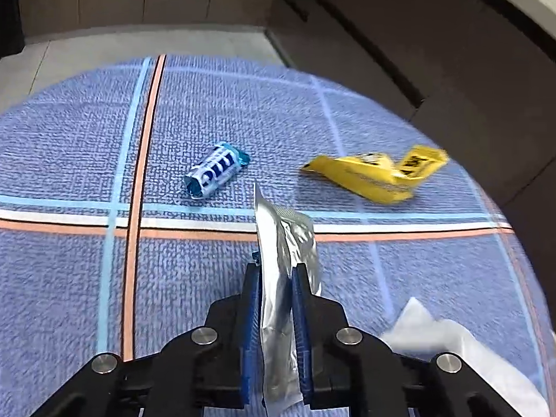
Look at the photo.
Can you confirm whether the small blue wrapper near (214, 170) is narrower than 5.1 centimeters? yes
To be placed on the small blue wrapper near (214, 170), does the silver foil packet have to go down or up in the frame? up
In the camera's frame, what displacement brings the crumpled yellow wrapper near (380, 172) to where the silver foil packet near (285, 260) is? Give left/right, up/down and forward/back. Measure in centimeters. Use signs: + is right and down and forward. -6.7, 4.2, -8.3
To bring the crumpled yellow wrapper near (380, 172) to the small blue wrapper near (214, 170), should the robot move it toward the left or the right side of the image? left
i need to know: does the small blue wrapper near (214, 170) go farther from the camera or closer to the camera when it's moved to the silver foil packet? closer
